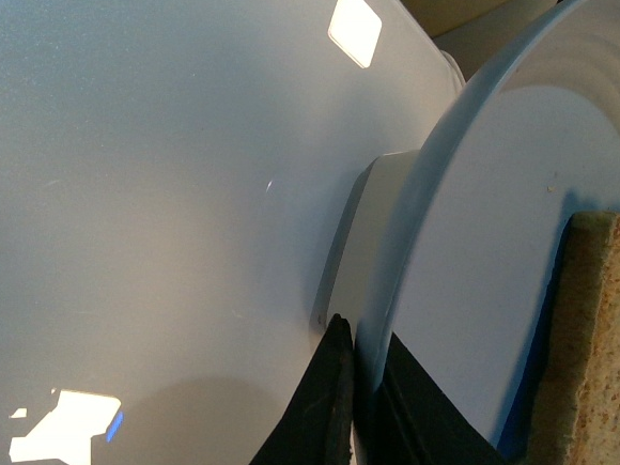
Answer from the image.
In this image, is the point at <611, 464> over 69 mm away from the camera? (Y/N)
Y
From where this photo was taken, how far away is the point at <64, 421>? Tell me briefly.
Somewhere near 313 mm.
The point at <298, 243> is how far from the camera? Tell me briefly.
456 mm from the camera.
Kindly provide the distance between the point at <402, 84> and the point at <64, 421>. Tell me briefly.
About 530 mm.
